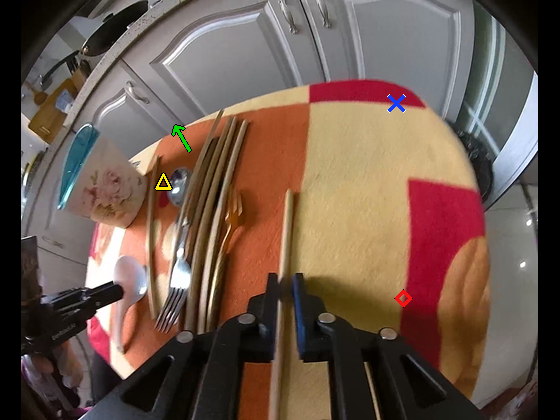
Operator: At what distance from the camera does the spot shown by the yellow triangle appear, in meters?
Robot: Close to 0.226 meters.
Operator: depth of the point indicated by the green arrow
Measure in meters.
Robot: I'd say 0.514 meters.
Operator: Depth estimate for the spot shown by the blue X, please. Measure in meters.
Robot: The depth is 0.150 meters.
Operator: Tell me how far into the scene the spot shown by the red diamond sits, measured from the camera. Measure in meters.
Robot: Depth: 0.103 meters.
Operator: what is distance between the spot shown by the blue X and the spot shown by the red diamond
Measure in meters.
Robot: I get 0.185 meters.
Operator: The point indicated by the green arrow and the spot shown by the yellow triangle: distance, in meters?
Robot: Looks like 0.435 meters.
